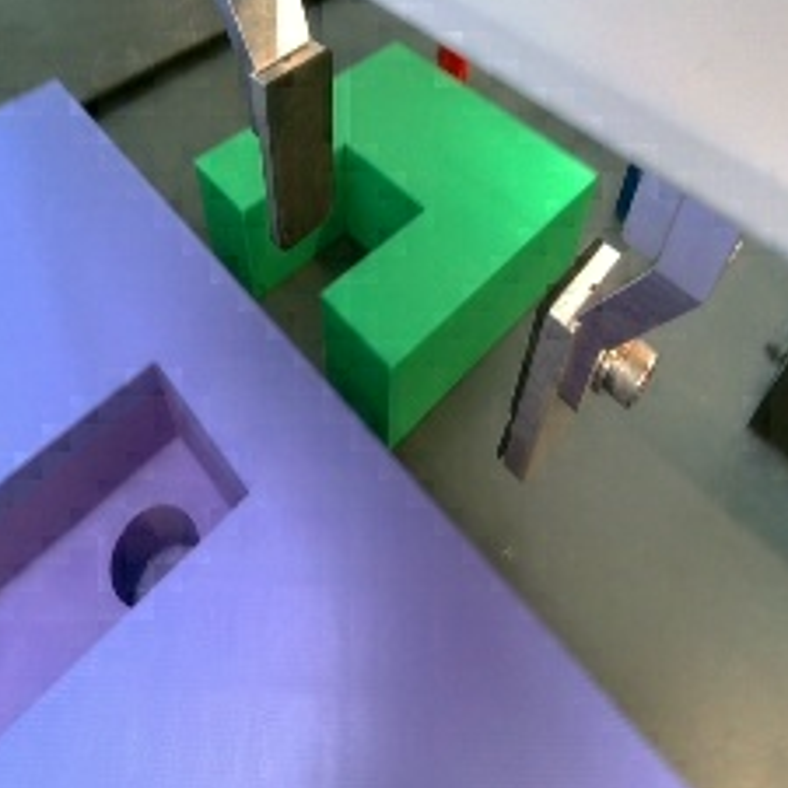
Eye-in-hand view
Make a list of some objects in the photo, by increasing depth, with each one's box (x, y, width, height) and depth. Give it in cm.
1. green U-shaped block: [196, 46, 399, 399]; 17.7 cm
2. red object: [438, 46, 31, 35]; 26.6 cm

